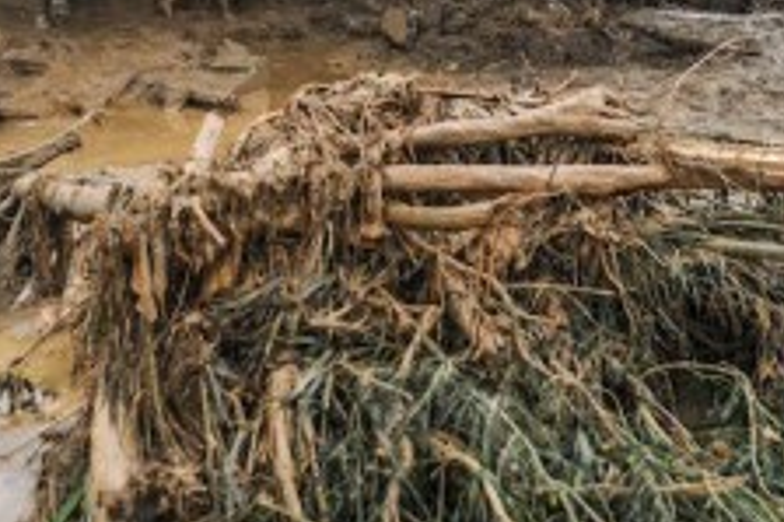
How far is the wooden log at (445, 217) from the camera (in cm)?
390.8
